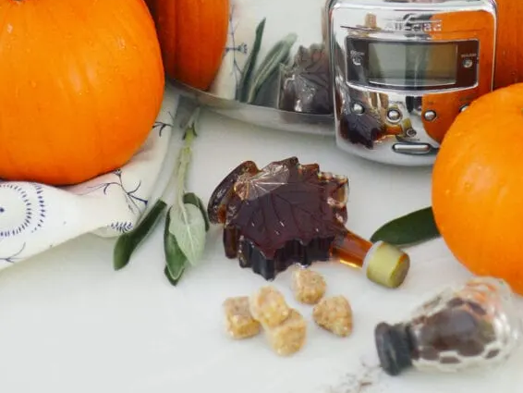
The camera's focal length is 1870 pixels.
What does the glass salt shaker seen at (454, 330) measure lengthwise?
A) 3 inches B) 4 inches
A
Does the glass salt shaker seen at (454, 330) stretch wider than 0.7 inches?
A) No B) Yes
B
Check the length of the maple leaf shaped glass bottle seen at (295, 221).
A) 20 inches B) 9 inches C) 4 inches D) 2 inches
C
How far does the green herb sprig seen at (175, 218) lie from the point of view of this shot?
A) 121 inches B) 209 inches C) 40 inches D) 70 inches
C
